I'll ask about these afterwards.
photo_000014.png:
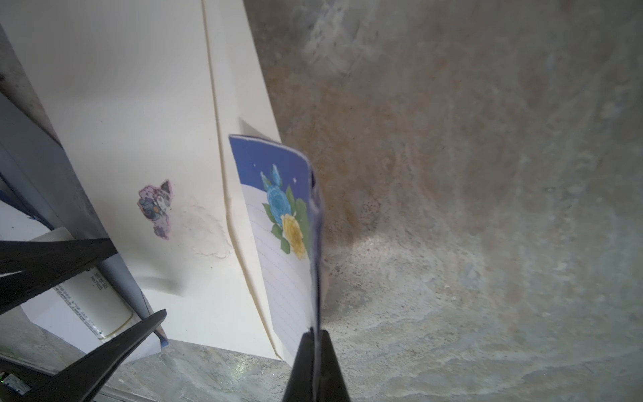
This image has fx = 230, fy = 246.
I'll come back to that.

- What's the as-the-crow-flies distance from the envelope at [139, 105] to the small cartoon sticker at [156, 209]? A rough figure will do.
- about 2 inches
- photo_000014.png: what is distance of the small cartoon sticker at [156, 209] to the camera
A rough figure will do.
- about 5 inches
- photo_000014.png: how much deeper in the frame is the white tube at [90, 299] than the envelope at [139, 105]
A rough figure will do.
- about 2 inches
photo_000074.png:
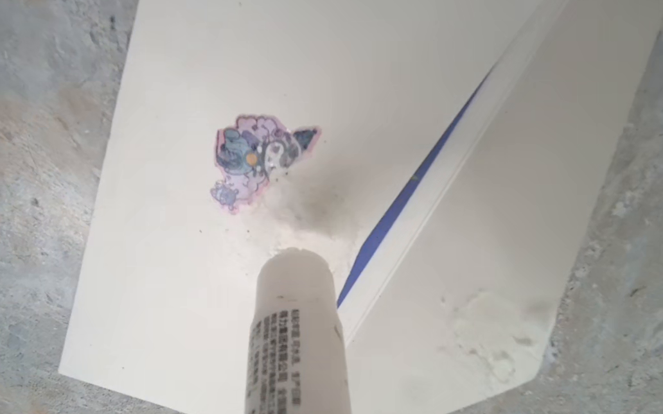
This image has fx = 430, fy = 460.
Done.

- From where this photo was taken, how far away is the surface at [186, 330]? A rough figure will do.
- about 7 inches
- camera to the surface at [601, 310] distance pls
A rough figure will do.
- about 7 inches
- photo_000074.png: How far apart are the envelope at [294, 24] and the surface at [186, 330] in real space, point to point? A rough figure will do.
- about 4 inches
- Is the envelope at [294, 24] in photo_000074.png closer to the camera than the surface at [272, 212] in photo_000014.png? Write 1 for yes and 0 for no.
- 0
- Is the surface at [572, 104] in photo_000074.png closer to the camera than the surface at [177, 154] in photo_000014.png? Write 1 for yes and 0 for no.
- 0
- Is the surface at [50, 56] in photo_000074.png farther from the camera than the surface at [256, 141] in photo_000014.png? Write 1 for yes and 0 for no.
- 1
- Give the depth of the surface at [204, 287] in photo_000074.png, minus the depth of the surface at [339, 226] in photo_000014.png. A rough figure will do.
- 2 inches
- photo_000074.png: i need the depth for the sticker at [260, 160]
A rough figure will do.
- about 6 inches
